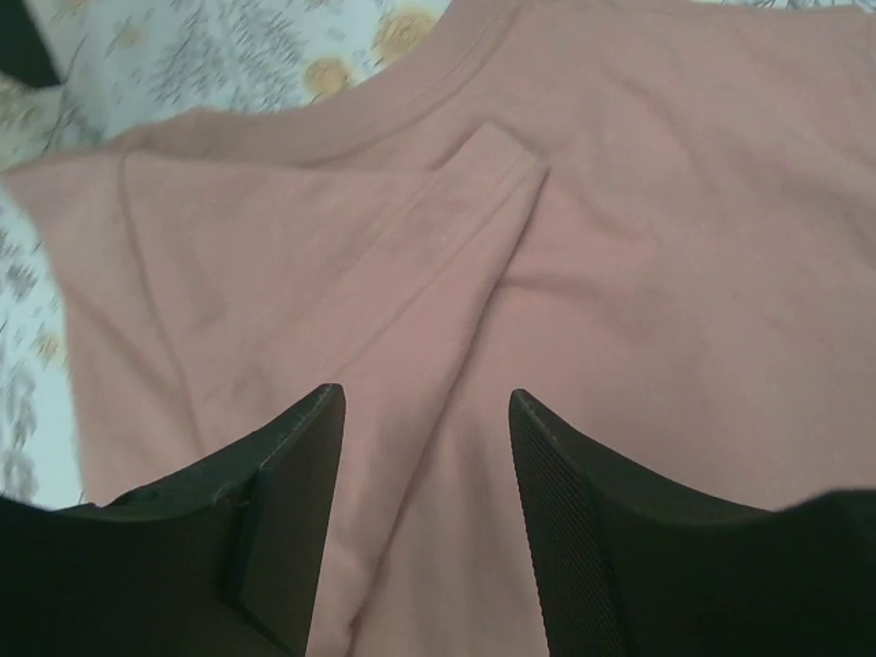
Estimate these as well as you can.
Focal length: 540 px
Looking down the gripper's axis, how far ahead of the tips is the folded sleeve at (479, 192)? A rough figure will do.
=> 10 cm
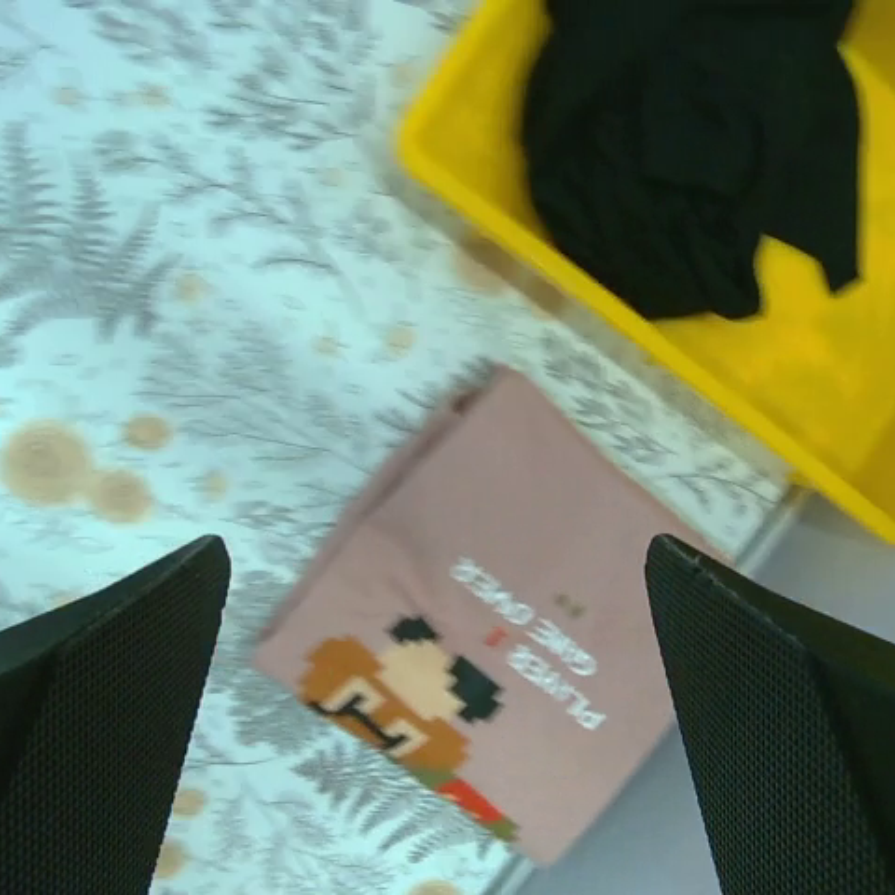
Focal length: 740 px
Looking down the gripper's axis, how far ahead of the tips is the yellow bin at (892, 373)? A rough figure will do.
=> 26 cm
